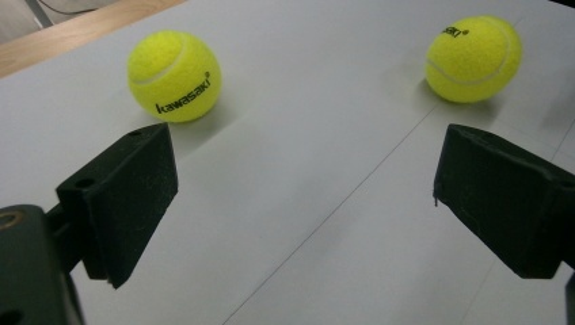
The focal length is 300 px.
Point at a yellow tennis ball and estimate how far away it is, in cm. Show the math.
Position in the image: (174, 75)
Edges: (128, 75), (220, 75)
Size in the image = 220 − 128 = 92 px
Physical size ≈ 6.1 cm
Depth = focal length × physical size / size in the image = 300 × 6.1 / 92 = 19.9 cm
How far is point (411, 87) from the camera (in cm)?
27.1
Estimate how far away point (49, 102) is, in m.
0.250
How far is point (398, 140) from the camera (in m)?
0.234
